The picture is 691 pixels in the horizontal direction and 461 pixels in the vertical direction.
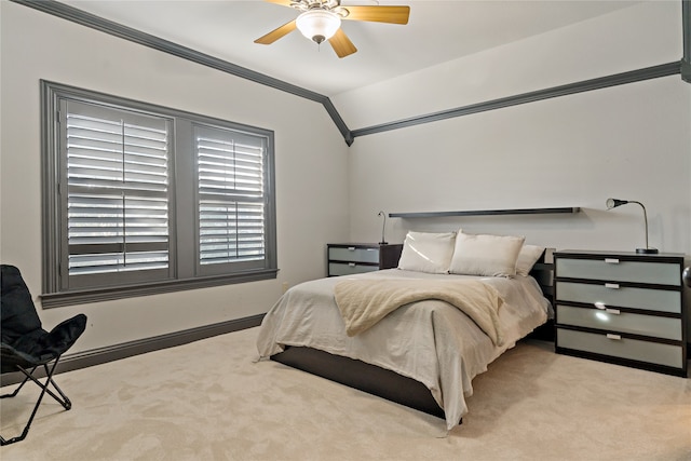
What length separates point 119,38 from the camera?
10.7ft

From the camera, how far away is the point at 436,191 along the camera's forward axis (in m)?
4.58

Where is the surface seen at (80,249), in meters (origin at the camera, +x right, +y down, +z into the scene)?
(-2.08, 0.15, 3.06)

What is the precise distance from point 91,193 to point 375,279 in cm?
237

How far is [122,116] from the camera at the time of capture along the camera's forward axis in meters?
3.31

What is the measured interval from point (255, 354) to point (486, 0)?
3.33 m

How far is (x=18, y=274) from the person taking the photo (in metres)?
2.54

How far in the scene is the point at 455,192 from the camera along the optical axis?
4.43 meters

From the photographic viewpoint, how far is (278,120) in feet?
15.0

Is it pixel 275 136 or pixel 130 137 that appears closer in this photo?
pixel 130 137

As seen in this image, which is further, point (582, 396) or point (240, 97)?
point (240, 97)

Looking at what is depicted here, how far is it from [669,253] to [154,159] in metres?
4.38

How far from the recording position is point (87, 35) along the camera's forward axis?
3.11m

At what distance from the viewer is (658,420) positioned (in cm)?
211

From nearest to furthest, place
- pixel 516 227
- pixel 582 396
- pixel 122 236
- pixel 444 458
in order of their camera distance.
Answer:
1. pixel 444 458
2. pixel 582 396
3. pixel 122 236
4. pixel 516 227

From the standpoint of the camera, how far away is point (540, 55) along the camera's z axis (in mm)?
3549

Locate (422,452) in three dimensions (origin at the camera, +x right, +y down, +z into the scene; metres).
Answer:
(0.37, 1.05, 1.85)

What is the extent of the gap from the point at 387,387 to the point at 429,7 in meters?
2.78

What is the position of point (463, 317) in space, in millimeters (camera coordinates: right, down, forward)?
(690, 511, 2275)

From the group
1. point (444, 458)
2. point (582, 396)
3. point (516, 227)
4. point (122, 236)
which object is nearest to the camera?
point (444, 458)

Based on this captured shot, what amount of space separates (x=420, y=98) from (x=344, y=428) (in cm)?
362

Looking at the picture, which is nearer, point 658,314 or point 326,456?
point 326,456

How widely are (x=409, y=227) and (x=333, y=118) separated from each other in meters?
1.82
